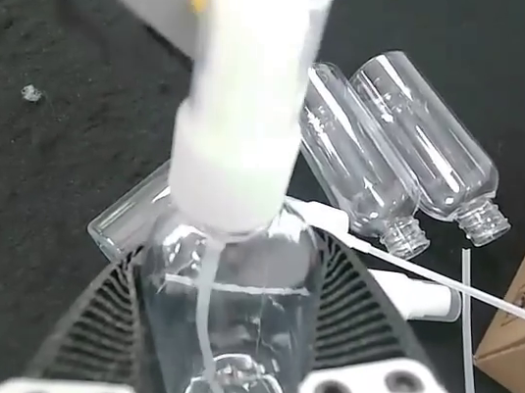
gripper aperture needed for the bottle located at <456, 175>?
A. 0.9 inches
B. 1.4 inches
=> B
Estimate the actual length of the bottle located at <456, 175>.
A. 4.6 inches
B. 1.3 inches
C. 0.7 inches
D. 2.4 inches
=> A
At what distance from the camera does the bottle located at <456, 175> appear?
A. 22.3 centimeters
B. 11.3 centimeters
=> A
